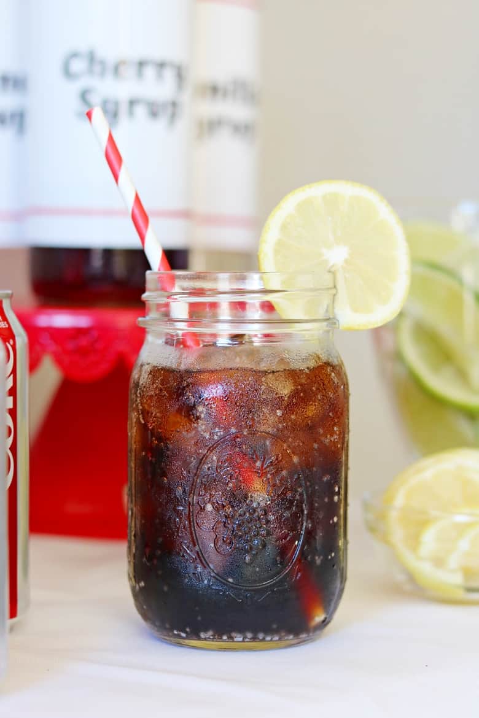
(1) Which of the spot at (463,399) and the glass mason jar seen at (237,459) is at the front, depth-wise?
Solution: The glass mason jar seen at (237,459), by the look of it.
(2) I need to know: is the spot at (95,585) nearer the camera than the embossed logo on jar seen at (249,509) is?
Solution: No
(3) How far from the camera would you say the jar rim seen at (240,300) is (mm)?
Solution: It's roughly 518 millimeters from the lens.
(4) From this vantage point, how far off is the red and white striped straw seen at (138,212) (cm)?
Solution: Its depth is about 53.9 centimeters.
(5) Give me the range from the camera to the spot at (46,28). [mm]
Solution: Roughly 662 millimeters from the viewpoint.
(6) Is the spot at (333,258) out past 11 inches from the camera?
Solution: Yes
